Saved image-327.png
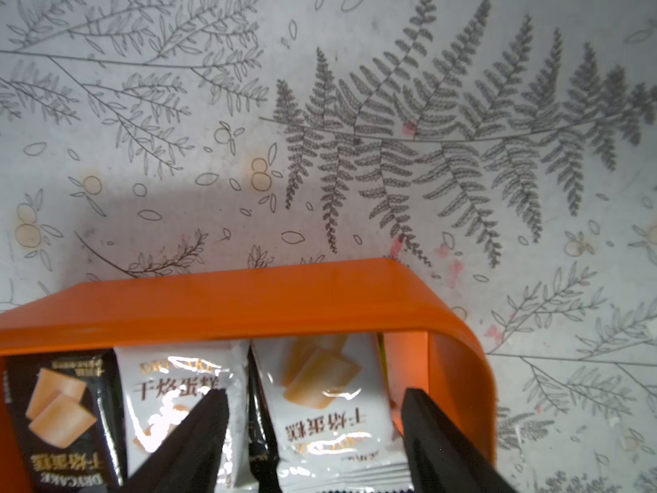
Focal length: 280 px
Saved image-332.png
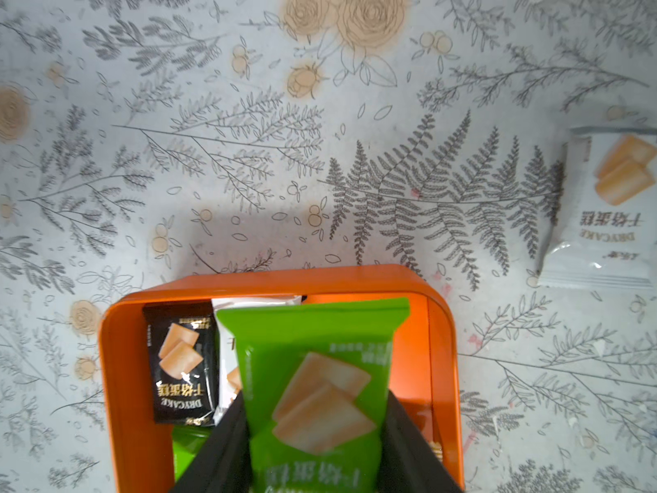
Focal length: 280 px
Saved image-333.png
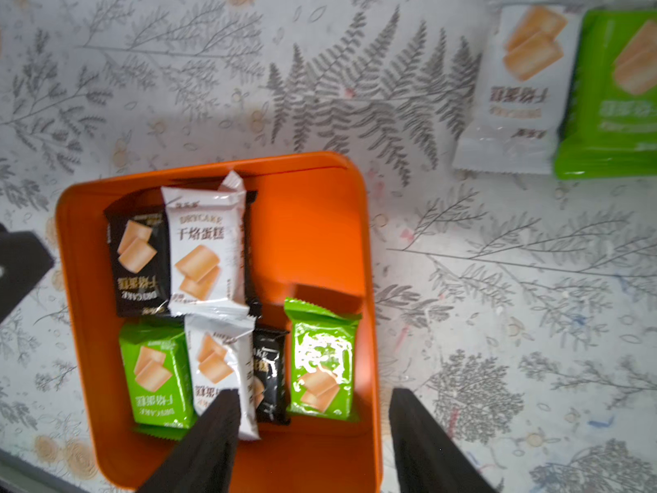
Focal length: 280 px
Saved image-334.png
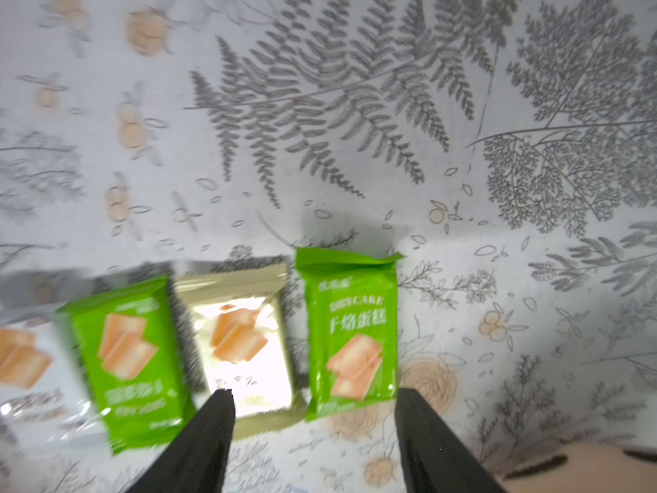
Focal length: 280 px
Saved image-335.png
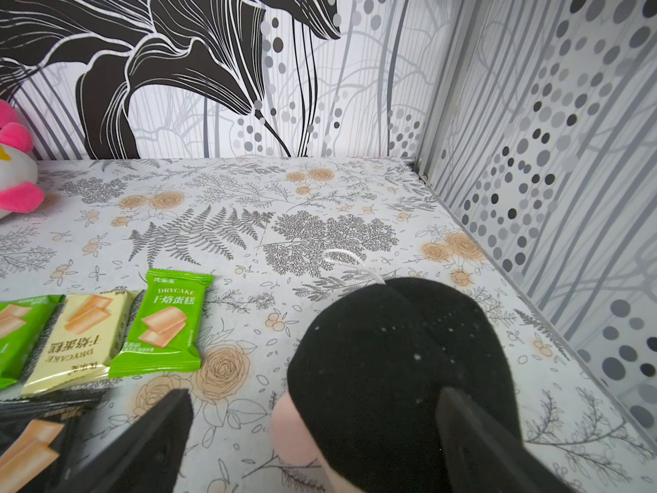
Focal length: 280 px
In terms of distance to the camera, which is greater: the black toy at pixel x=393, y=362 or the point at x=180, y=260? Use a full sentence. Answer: Between the black toy at pixel x=393, y=362 and the point at x=180, y=260, the object deeper in the scene is the point at x=180, y=260.
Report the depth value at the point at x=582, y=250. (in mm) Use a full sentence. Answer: The z-distance from the camera to the point at x=582, y=250 is 280 mm.
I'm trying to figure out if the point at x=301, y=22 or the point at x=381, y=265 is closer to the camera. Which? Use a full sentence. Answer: Of the point at x=301, y=22 and the point at x=381, y=265, the lower depth value goes to the point at x=381, y=265.
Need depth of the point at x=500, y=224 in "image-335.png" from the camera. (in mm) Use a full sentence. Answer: From where the picture was taken, the point at x=500, y=224 in "image-335.png" is about 372 mm away.
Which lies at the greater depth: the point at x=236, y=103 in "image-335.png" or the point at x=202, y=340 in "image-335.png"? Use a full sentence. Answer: For the point at x=236, y=103 in "image-335.png" versus the point at x=202, y=340 in "image-335.png", the deeper object is the point at x=236, y=103 in "image-335.png".
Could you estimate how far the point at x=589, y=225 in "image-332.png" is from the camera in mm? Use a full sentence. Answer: The point at x=589, y=225 in "image-332.png" appears at a camera distance of 156 mm.
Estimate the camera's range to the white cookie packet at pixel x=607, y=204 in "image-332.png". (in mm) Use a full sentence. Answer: The white cookie packet at pixel x=607, y=204 in "image-332.png" lies at roughly 154 mm from the camera.
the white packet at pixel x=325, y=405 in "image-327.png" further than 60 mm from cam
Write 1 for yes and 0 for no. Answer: 1
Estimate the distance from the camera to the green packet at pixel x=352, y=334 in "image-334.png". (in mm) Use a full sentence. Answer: In camera coordinates, the green packet at pixel x=352, y=334 in "image-334.png" has a depth of 135 mm.
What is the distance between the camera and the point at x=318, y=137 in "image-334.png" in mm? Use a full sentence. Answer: The point at x=318, y=137 in "image-334.png" lies at roughly 135 mm from the camera.
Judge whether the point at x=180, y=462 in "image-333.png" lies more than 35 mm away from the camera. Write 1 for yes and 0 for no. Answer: 1
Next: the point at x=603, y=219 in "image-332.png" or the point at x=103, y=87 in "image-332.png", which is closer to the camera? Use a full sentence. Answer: Looking at the point at x=603, y=219 in "image-332.png" and the point at x=103, y=87 in "image-332.png", the camera sits closer to the point at x=603, y=219 in "image-332.png".
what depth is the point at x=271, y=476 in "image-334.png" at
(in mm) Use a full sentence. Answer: Seen from the camera, the point at x=271, y=476 in "image-334.png" lies at a depth of 165 mm.
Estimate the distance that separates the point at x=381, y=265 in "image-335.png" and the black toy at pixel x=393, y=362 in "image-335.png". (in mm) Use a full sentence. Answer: The point at x=381, y=265 in "image-335.png" and the black toy at pixel x=393, y=362 in "image-335.png" are 182 mm apart.
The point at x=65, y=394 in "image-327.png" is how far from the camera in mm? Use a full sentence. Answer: The depth at the point at x=65, y=394 in "image-327.png" is 103 mm.
